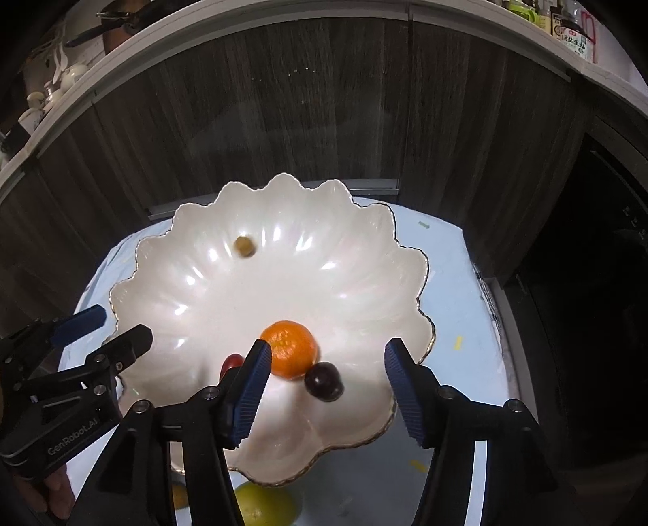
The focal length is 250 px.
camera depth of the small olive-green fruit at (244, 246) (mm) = 267
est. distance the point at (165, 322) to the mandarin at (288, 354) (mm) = 148
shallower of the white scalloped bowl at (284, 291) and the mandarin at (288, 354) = mandarin
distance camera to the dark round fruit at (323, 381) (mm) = 167
